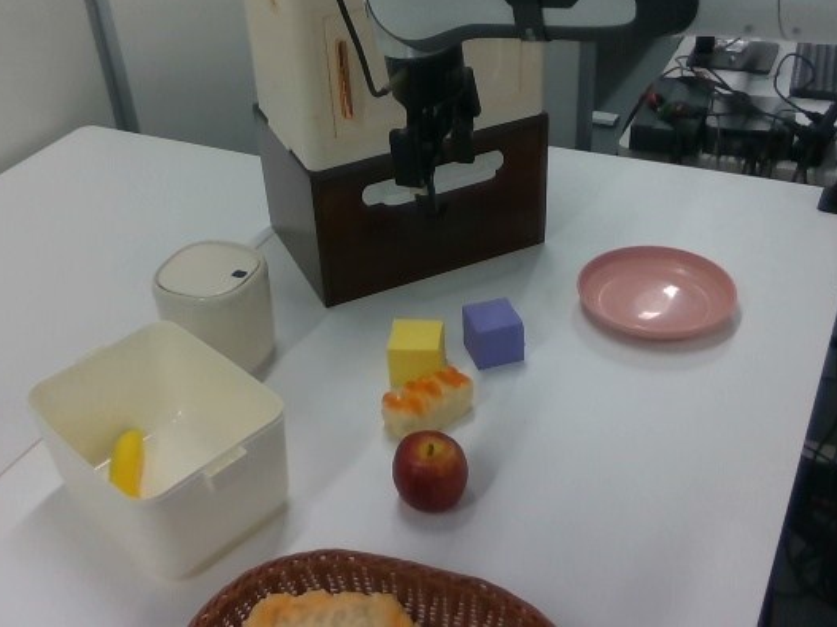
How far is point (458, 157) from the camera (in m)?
1.05
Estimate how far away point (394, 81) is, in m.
0.93
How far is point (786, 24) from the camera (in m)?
0.64
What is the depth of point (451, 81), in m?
0.92
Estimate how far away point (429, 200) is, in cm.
97.4
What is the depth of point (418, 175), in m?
0.93
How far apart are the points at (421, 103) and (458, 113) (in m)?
0.06
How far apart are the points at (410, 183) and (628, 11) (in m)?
0.33
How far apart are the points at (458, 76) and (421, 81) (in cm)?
3.8
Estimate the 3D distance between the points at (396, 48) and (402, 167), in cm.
11.9
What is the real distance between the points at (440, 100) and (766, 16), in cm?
33.9
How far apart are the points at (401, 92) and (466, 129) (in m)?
0.12
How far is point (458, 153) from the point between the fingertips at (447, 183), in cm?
4.5
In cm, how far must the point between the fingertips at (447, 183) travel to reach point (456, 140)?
5.1
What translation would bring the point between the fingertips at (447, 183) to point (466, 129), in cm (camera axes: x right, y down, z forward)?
2.0, -5.7, 0.3
